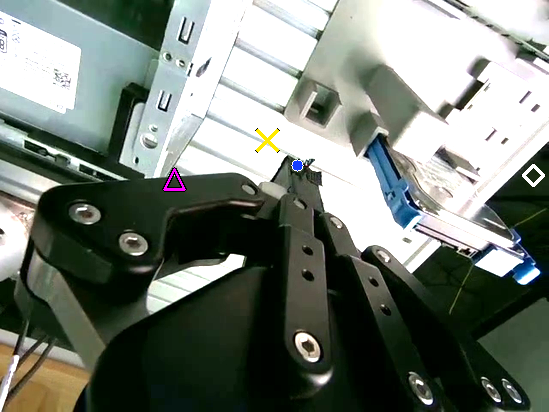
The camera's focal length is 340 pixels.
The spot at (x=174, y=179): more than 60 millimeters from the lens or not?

Yes

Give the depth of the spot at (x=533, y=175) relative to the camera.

Estimated at 1208 millimeters.

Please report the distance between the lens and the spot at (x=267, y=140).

The depth is 373 millimeters.

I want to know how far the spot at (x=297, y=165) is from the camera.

Maybe 163 millimeters.

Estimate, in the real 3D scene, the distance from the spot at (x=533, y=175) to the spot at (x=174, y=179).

The distance is about 1473 millimeters.

